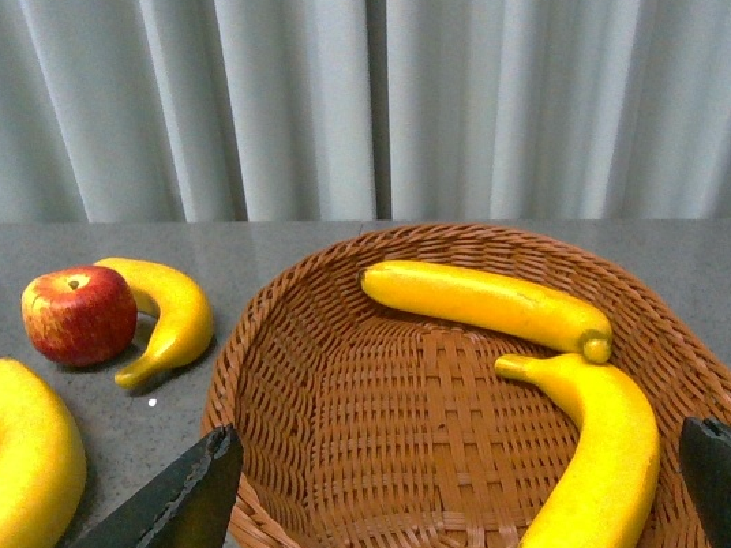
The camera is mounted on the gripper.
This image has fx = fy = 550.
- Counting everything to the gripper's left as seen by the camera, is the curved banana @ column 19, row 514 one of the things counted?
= yes
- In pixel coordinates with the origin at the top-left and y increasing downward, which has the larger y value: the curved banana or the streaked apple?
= the curved banana
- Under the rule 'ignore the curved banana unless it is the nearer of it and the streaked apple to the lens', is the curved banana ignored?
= no
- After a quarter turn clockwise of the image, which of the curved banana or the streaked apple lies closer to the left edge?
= the curved banana
